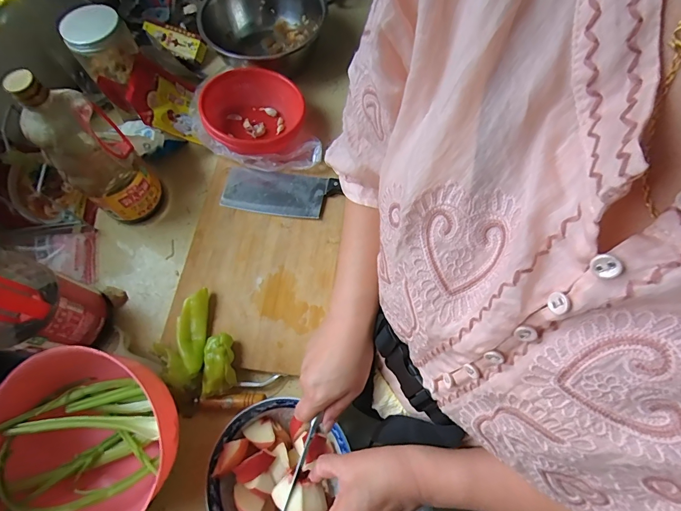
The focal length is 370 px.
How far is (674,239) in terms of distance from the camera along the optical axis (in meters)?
0.139

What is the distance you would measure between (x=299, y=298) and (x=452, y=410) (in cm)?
32.6

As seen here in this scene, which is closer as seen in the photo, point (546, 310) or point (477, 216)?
point (546, 310)

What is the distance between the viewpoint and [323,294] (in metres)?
0.560

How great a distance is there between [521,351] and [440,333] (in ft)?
0.154

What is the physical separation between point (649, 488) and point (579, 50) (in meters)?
0.209

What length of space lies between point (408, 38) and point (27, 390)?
1.746 feet

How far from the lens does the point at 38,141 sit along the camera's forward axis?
443 millimetres

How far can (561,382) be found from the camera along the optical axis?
0.184 metres

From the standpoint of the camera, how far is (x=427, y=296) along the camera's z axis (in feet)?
0.745

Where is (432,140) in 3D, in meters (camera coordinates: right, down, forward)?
(0.049, -0.062, 0.196)

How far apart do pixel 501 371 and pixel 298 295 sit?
379 mm

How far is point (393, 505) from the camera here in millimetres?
328

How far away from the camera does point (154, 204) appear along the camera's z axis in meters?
0.595

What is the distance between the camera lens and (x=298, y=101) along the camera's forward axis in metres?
0.646

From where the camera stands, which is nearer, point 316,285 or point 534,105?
point 534,105

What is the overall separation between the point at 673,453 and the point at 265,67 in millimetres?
694

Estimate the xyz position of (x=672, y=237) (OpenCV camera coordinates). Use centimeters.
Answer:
(12.6, -0.7, 13.9)

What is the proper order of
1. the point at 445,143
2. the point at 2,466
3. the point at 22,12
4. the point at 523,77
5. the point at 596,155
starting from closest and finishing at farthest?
the point at 596,155
the point at 523,77
the point at 445,143
the point at 2,466
the point at 22,12

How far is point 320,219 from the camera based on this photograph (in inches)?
23.82

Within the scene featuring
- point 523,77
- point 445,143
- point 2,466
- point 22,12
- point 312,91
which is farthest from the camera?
point 312,91

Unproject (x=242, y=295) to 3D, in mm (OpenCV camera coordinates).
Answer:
(-149, 61, 558)

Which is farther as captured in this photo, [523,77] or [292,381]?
[292,381]
